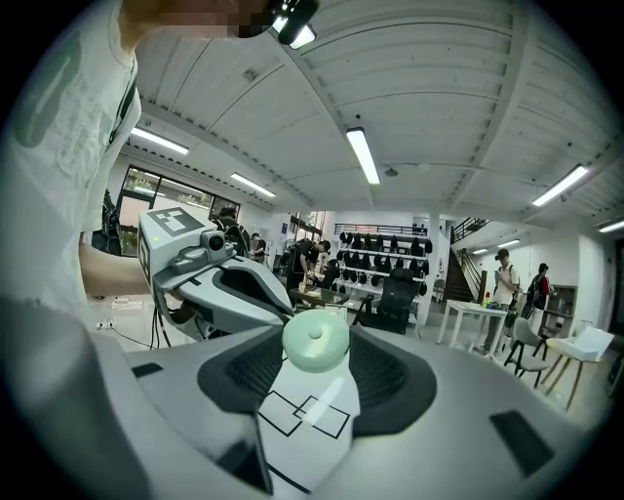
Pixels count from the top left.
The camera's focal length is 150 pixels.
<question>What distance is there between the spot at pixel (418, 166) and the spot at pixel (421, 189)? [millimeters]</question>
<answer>Somewhere around 768 millimeters.</answer>
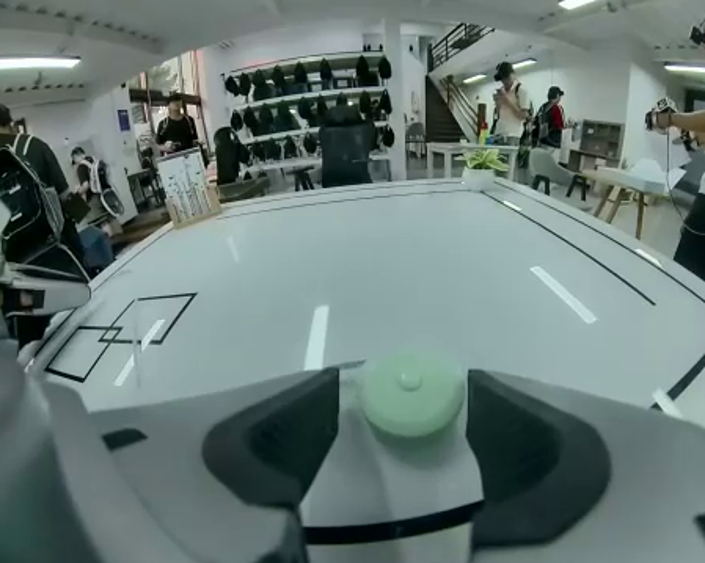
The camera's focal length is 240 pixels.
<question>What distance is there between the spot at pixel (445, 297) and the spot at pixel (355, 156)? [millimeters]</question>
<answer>Somewhere around 1915 millimeters.</answer>
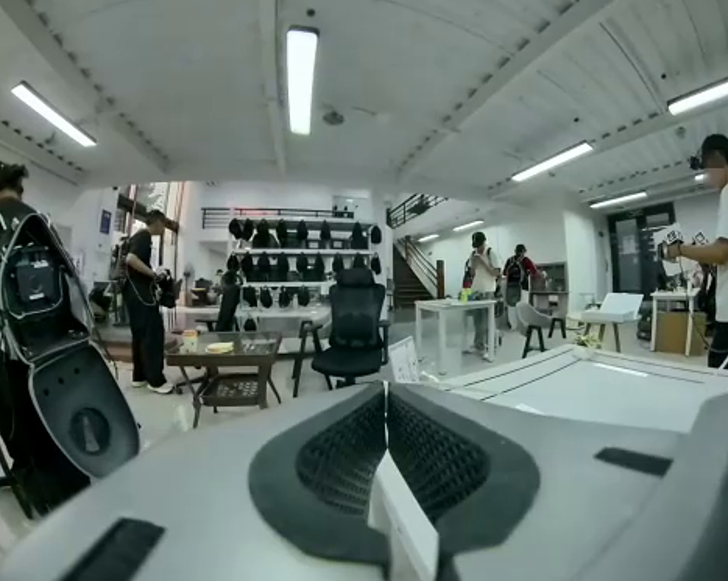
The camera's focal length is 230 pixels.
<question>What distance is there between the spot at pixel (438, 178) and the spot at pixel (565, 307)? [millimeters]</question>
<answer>Somewhere around 3482 millimeters.</answer>
